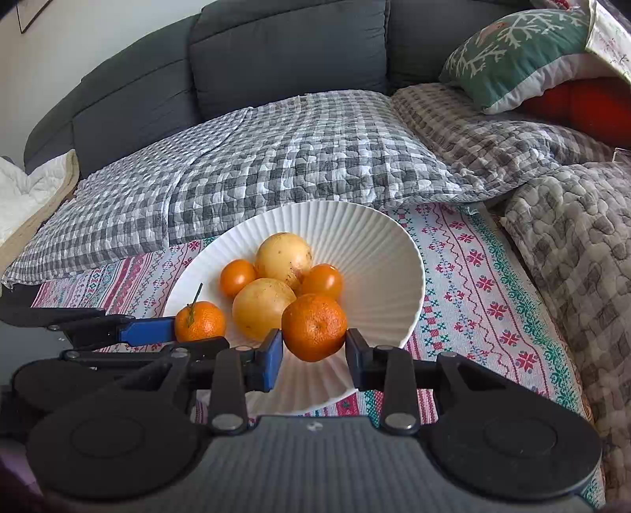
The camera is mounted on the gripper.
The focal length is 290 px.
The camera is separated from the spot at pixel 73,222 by four hundred twenty-eight millimetres.
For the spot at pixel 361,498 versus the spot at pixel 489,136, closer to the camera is the spot at pixel 361,498.
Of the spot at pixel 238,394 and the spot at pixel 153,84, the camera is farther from the spot at pixel 153,84.
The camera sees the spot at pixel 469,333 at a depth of one hundred ninety millimetres.
